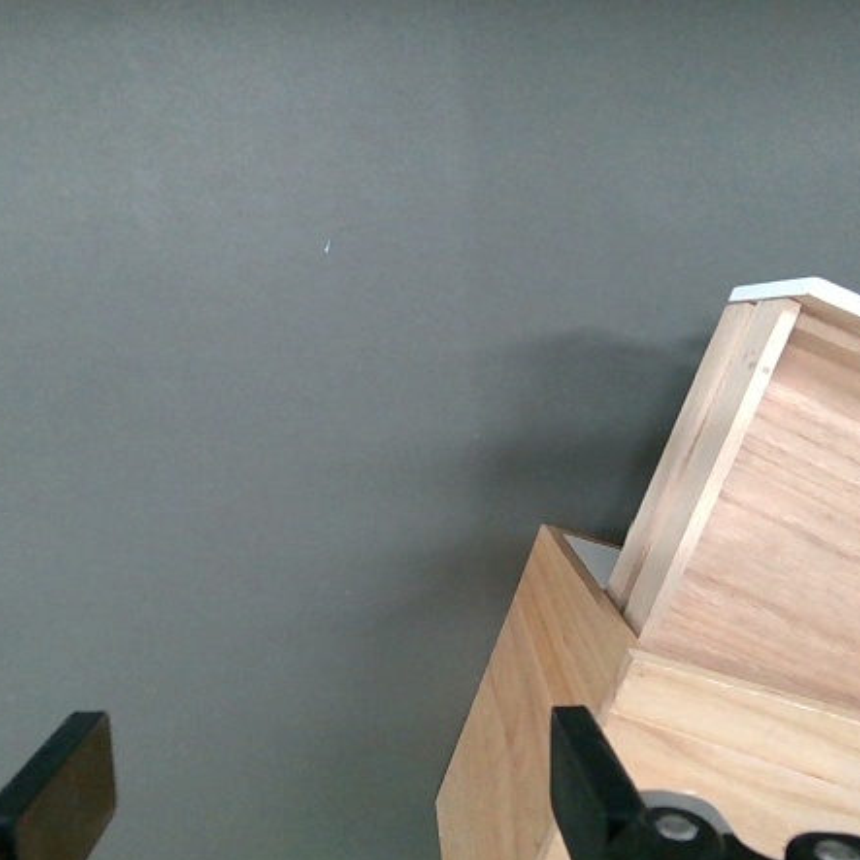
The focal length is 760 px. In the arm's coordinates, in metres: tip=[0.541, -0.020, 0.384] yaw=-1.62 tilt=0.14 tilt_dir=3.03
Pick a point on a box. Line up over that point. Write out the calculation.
Box: pixel (523, 779)
Going straight down, the gripper lands at: (372, 438)
Offset right in the image ≈ 0.087 m
Offset up in the image ≈ -0.183 m
Image right, in the arm's axes = (cos(yaw), sin(yaw)) = (cos(-1.62), sin(-1.62)) = (-0.049, -0.999)
Image up, in the arm's axes = (-sin(yaw), cos(yaw)) = (0.999, -0.049)
Move = offset right * image right + offset up * image up = 0.087 * (-0.049, -0.999) + (-0.183) * (0.999, -0.049) = (-0.187, -0.078) m
Goal = tip + move = (0.541, -0.020) + (-0.187, -0.078) = (0.354, -0.098) m
Length of the move = sqrt((-0.187)^2 + (-0.078)^2) = 0.203 m
Lined up before the move (within 0.02 m)? 0.203 >= 0.02, so no
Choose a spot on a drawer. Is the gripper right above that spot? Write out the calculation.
Drawer: pixel (804, 527)
Going straight down, the gripper lands at: (372, 438)
Offset right in the image ≈ 0.258 m
Offset up in the image ≈ -0.039 m
Image right, in the arm's axes = (cos(yaw), sin(yaw)) = (cos(-1.62), sin(-1.62)) = (-0.049, -0.999)
Image up, in the arm's axes = (-sin(yaw), cos(yaw)) = (0.999, -0.049)
Move = offset right * image right + offset up * image up = 0.258 * (-0.049, -0.999) + (-0.039) * (0.999, -0.049) = (-0.052, -0.256) m
Goal = tip + move = (0.541, -0.020) + (-0.052, -0.256) = (0.489, -0.276) m
Length of the move = sqrt((-0.052)^2 + (-0.256)^2) = 0.261 m
Lined up (within 0.02 m)? 0.261 >= 0.02, so no
